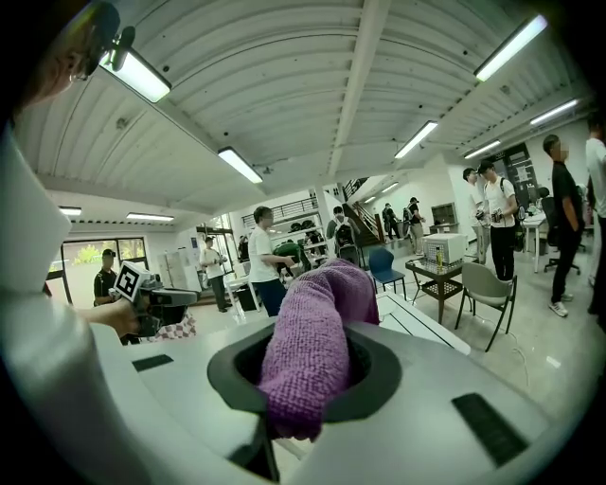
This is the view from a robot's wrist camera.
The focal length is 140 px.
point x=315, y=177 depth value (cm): 413
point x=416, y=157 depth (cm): 351
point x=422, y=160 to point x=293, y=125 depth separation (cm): 175
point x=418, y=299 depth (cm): 182
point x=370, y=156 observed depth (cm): 338
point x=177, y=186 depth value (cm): 238
